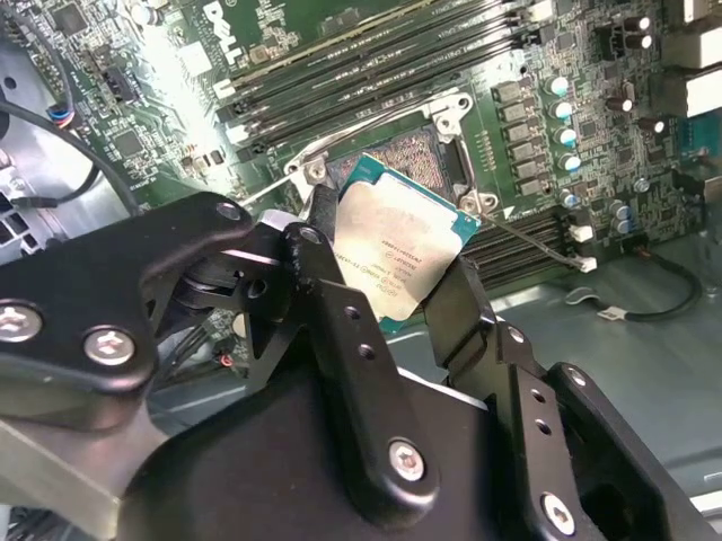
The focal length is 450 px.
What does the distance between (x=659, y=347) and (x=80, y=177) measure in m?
0.32

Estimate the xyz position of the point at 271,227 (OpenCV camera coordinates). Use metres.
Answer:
(-0.024, -0.011, 0.120)

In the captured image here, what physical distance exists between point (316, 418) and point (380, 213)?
0.08m

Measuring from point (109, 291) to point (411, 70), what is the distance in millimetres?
192

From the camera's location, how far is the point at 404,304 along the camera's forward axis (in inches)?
6.16

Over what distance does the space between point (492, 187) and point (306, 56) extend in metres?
0.12

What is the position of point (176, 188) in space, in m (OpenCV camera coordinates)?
(-0.102, -0.044, 0.247)

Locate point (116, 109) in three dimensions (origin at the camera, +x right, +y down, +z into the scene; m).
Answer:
(-0.124, -0.081, 0.227)

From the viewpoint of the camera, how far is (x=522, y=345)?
0.12 metres

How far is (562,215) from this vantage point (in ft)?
0.81

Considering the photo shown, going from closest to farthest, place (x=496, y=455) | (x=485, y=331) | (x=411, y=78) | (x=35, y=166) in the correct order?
(x=496, y=455)
(x=485, y=331)
(x=411, y=78)
(x=35, y=166)

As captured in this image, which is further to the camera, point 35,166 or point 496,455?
point 35,166

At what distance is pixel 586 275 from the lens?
27.0cm

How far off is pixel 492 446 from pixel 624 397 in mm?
143

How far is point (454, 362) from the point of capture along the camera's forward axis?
0.13m

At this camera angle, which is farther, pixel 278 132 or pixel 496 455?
pixel 278 132

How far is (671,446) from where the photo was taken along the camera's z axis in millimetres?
160

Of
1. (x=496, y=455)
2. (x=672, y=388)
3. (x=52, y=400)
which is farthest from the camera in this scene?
(x=672, y=388)

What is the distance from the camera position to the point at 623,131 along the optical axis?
23.5 centimetres

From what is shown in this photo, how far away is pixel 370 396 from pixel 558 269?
235 mm

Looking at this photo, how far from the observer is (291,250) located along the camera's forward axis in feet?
0.34

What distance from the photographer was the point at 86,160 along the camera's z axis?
0.25 metres

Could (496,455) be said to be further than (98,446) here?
Yes
